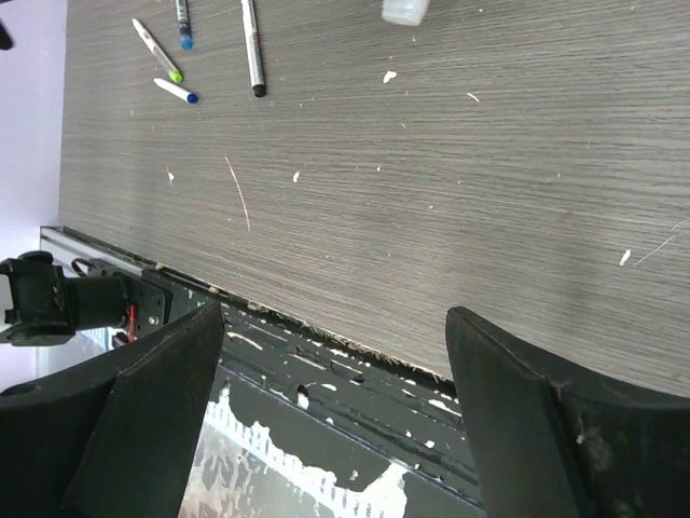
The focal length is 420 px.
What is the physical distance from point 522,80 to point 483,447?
20.9 cm

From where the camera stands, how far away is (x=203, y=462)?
1.431 ft

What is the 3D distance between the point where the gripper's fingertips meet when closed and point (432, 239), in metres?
0.145

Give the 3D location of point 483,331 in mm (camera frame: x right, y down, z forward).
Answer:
(39, 18, 114)

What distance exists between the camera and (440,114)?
0.269m

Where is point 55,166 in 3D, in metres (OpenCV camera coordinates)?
(-0.477, -0.163, 0.704)

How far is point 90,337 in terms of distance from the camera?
600 millimetres

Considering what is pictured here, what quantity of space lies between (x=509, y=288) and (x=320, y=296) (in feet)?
0.476

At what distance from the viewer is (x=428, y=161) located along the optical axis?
0.275m

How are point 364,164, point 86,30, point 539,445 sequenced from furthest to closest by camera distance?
point 86,30 > point 364,164 > point 539,445

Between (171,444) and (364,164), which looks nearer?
(171,444)

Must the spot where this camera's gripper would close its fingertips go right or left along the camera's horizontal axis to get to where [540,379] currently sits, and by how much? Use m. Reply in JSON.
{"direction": "right", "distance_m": 0.041}

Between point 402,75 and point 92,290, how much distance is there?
16.05 inches

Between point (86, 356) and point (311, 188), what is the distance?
48.0cm

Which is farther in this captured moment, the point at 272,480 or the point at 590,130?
the point at 272,480

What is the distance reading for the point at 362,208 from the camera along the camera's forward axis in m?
0.308

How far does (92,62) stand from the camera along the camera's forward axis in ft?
1.880

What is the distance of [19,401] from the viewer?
0.062 metres

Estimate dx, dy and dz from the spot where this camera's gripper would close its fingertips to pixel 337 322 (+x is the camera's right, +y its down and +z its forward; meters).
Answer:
(0.001, 0.027, 0.176)

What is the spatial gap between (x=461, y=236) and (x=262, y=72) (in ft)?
0.758

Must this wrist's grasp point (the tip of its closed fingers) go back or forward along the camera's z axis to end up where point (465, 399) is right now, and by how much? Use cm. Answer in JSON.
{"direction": "back", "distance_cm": 2.2}

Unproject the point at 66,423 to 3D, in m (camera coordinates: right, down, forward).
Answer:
(-0.042, 0.025, 0.065)

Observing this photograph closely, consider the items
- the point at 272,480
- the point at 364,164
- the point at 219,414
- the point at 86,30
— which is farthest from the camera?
the point at 86,30

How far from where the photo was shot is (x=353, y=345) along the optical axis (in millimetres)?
319

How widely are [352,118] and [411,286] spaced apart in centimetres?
13.1

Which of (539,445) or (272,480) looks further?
(272,480)

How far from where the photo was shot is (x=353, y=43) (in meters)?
0.308
